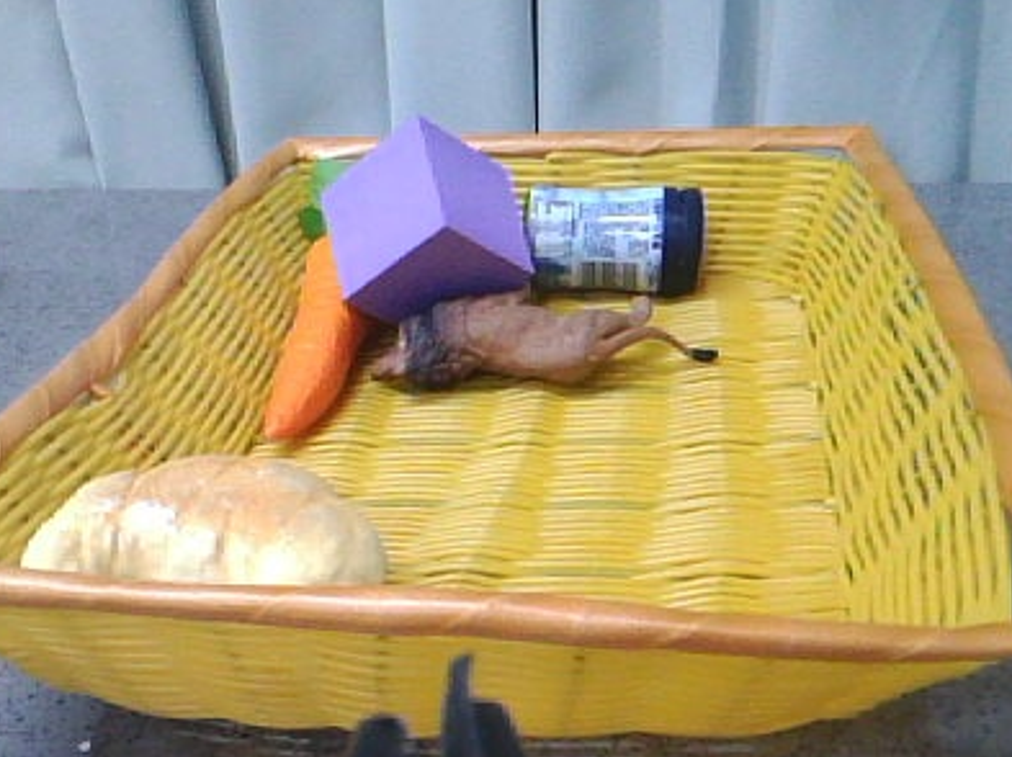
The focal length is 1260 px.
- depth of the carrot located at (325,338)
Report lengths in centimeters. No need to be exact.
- Approx. 51 cm.
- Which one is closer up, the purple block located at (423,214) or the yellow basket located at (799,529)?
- The yellow basket.
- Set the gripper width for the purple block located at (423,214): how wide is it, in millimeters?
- Approx. 80 mm.
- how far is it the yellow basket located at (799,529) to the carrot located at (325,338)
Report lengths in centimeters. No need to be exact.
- Approx. 20 cm.
